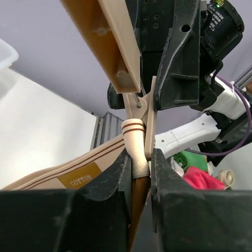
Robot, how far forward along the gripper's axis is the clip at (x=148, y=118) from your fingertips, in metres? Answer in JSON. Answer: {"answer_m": 0.016}
